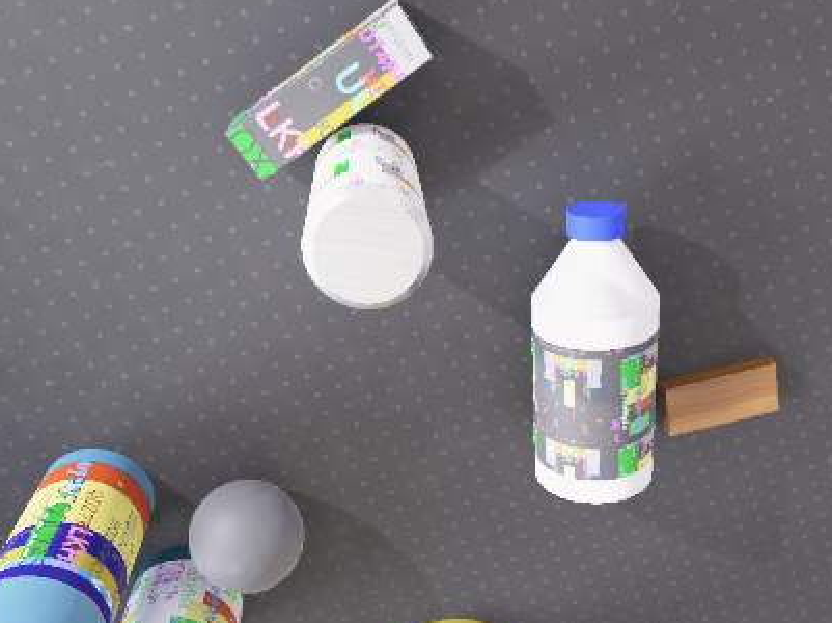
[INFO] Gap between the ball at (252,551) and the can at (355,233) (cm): 16
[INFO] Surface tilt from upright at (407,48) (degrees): 90
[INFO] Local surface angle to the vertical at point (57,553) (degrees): 0
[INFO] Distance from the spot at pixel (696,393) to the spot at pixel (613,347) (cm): 11
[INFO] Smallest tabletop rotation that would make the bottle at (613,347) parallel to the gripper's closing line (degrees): 87
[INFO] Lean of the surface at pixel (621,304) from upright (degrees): 53
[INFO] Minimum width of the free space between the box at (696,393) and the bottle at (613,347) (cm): 2
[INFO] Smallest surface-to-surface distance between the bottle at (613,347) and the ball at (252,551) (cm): 14
